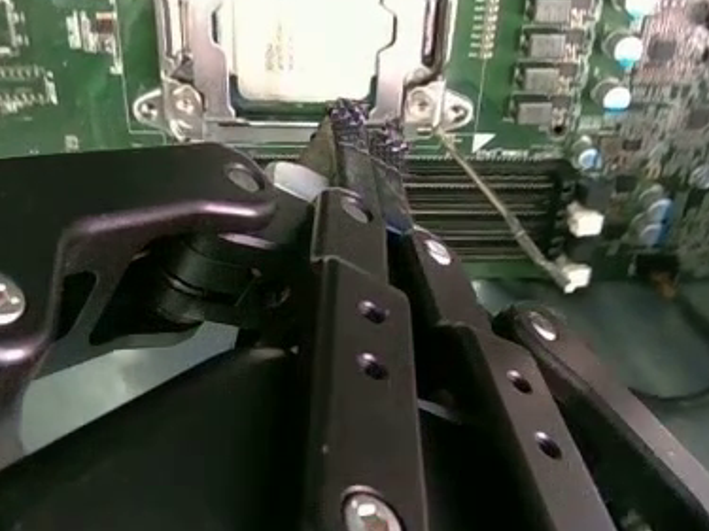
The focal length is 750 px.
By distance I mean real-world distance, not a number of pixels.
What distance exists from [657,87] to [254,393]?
0.191 meters

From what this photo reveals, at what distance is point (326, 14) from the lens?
201 millimetres

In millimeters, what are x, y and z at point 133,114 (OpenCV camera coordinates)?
(-68, -46, 222)

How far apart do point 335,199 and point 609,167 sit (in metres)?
0.151

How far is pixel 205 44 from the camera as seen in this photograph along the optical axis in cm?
20.5

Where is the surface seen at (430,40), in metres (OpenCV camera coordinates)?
(0.021, -0.064, 0.212)

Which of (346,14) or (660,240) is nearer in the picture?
(346,14)

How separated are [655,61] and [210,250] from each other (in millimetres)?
171

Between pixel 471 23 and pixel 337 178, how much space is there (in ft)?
0.332

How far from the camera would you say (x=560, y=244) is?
24.4 cm

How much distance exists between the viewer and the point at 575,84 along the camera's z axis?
22.6cm

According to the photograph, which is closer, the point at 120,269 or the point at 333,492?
the point at 333,492

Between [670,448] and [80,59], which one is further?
[80,59]

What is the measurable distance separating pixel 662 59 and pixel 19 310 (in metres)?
0.207

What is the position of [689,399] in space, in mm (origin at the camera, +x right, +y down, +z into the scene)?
(94, 37, 222)

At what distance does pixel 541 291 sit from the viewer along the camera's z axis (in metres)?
0.265

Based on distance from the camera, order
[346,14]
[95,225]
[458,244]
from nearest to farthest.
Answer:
[95,225] < [346,14] < [458,244]

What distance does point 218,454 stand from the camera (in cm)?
7.2

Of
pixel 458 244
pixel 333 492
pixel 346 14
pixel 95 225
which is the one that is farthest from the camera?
pixel 458 244

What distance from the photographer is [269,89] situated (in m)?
0.213

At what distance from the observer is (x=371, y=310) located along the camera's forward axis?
0.095 meters

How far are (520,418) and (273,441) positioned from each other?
1.17 inches

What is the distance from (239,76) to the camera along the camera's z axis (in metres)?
0.210
